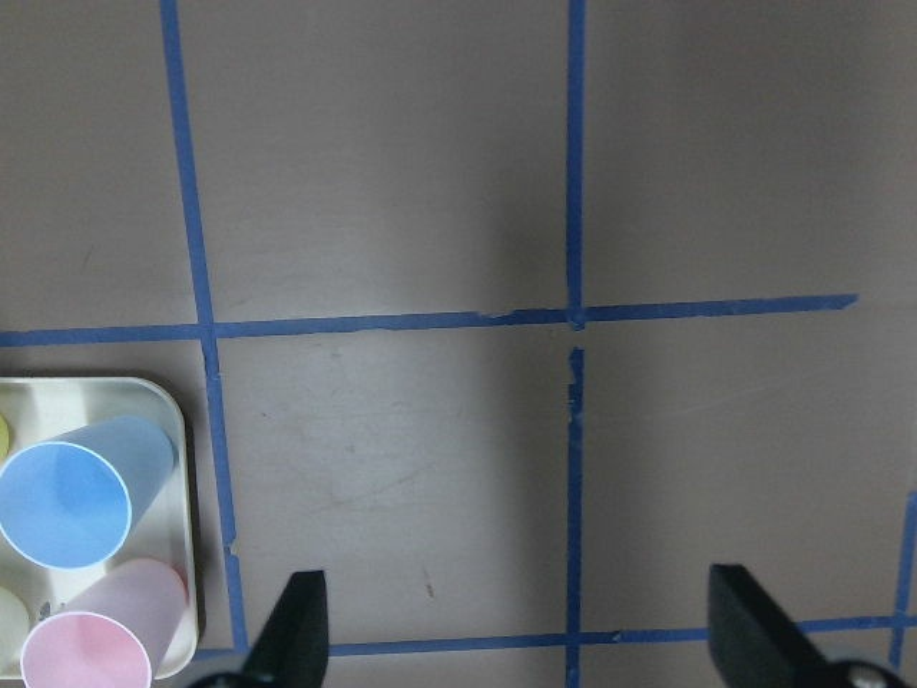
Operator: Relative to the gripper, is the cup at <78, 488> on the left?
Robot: yes
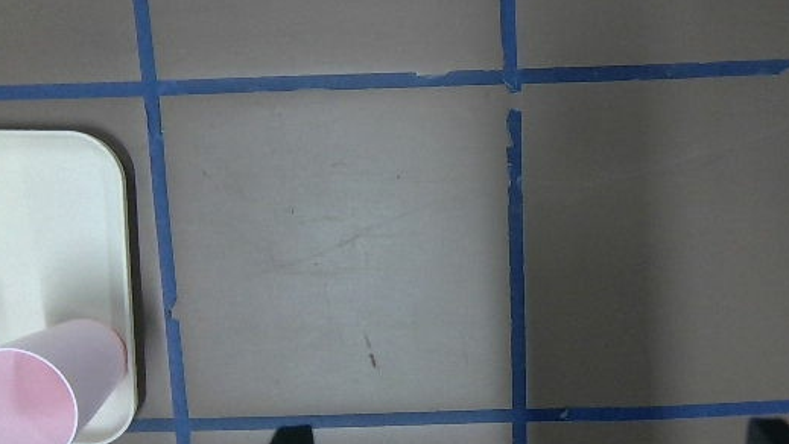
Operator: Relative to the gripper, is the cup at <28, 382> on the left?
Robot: yes
